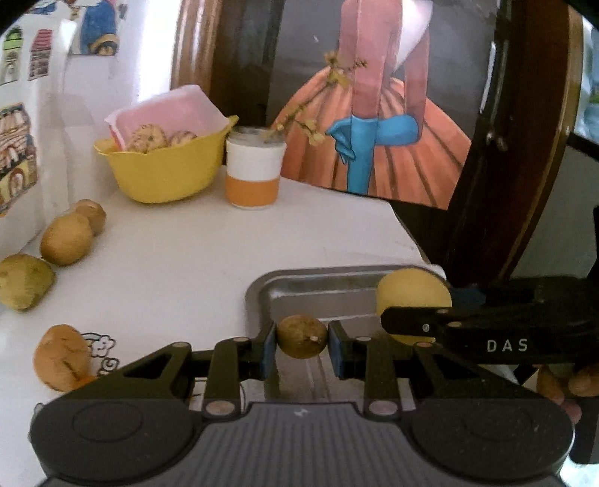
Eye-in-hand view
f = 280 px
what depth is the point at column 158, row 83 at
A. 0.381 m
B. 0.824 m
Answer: A
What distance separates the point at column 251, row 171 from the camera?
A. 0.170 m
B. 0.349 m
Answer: B
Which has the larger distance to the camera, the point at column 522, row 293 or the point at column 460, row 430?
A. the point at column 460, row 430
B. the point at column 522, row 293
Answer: B
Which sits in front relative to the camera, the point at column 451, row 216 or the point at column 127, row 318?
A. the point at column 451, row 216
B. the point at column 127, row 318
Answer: B
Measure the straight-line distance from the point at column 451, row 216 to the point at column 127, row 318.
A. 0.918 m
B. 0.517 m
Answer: A
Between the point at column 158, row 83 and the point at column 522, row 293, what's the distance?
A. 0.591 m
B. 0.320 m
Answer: A
